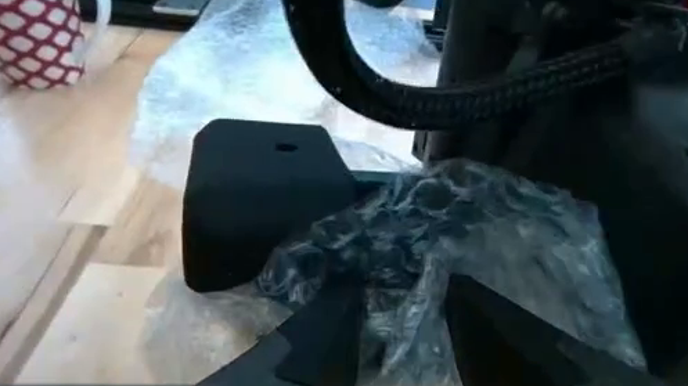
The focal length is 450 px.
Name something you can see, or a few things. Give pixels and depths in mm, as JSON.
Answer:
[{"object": "bubble wrap", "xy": [391, 310], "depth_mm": 109}]

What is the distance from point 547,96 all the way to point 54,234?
0.275 metres

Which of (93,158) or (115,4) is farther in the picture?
(115,4)

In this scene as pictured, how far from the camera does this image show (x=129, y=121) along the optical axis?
365mm

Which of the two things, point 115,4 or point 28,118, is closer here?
point 28,118

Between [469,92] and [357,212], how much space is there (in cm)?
3.9

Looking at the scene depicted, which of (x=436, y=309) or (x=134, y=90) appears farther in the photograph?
(x=134, y=90)

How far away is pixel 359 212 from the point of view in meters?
0.111

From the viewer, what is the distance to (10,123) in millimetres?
352

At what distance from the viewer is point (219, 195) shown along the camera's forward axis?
0.098 meters

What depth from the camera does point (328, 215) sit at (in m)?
0.109

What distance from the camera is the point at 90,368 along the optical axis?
0.204 meters

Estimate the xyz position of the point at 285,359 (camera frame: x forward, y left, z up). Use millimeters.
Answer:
(64, 8, -24)

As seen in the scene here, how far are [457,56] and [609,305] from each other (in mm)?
77

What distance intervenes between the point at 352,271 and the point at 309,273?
0.034ft

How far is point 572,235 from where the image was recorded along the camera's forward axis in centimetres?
10.7

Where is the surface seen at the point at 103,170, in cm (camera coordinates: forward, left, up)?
(31.6, 16.4, 1.5)

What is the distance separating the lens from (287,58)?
430mm
